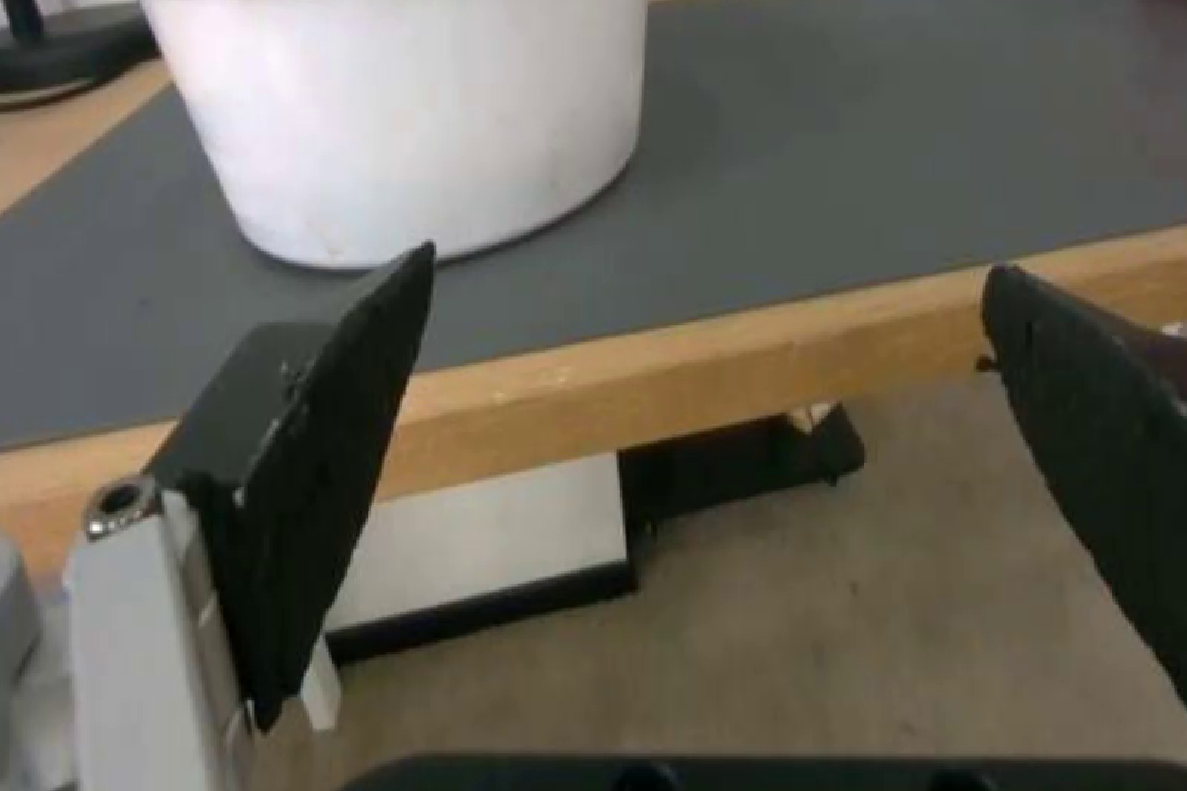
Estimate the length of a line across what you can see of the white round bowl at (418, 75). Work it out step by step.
True size ≈ 18.5 cm
Endpoints: (194, 125), (646, 25)
Size in the image = √((646 - 194)² + (125 - 25)²) = 463 px
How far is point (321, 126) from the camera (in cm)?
25.7
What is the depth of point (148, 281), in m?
0.297
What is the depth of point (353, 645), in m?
1.144
